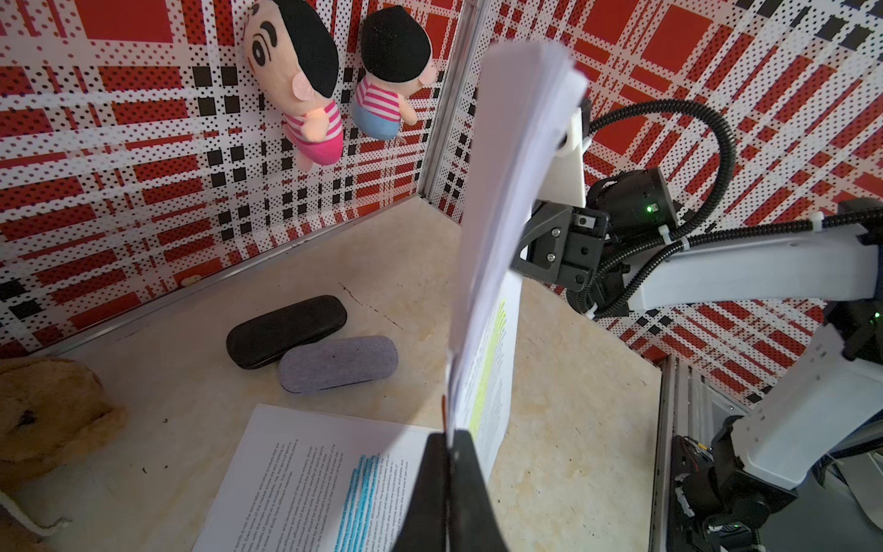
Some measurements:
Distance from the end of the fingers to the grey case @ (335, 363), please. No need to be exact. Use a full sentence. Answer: The gap from the gripper tips to the grey case @ (335, 363) is around 37 centimeters.
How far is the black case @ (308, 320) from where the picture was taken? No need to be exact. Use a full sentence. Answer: The depth of the black case @ (308, 320) is 46 centimeters.
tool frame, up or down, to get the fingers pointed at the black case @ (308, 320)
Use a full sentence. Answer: To aim directly at the black case @ (308, 320), the end effector must shift, in its own frame, down.
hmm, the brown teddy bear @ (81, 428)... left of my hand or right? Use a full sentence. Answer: Relative to the gripper, the brown teddy bear @ (81, 428) is on the left.
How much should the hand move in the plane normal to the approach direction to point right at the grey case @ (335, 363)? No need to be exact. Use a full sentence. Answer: Aligning the claw with the grey case @ (335, 363) in gripper coordinates takes 15 centimeters left and 21 centimeters down.
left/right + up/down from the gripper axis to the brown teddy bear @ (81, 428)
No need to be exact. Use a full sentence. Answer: To center the brown teddy bear @ (81, 428) on the tool axis, the gripper moves 35 centimeters left and 17 centimeters down.
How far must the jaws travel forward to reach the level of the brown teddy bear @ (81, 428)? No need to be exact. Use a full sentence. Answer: The forward distance from the fingertips along the tool axis to the brown teddy bear @ (81, 428) is 14 centimeters.
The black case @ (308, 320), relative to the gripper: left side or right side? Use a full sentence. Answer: The lateral correction needed for the black case @ (308, 320) is to the left.
